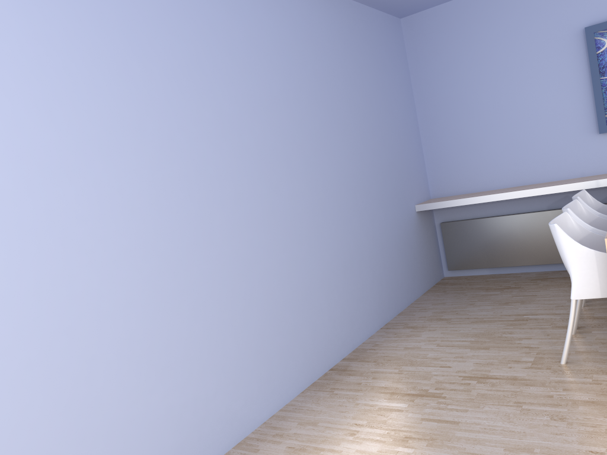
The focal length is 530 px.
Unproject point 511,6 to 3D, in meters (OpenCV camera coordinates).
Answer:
(1.88, -2.00, 4.76)

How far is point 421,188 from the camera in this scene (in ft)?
17.3

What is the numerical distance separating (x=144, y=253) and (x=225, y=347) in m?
0.70

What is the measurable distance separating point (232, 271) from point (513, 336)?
6.43ft

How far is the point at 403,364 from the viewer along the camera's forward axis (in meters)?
3.39

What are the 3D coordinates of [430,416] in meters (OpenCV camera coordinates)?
(0.64, 0.95, 2.65)

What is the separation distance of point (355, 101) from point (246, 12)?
1366 mm

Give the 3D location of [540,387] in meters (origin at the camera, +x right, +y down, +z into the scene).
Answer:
(1.23, 0.83, 2.73)

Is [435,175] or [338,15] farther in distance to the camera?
[435,175]

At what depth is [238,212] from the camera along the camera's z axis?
2953 millimetres

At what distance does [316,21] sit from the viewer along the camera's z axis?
391 centimetres

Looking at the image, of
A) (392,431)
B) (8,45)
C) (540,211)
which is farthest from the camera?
(540,211)

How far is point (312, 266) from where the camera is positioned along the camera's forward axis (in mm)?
3508

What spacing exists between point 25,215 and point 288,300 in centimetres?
167

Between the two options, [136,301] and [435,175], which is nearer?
[136,301]

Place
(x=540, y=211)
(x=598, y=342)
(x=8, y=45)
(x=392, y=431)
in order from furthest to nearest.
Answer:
(x=540, y=211), (x=598, y=342), (x=392, y=431), (x=8, y=45)

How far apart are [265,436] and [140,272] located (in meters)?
1.13

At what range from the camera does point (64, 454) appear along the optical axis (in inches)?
78.2

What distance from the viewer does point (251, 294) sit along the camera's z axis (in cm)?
297

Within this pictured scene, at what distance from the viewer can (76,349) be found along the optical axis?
2.07 metres

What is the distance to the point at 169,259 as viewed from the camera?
8.23 ft

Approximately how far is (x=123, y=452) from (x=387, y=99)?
12.2ft

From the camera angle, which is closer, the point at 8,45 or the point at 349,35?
the point at 8,45
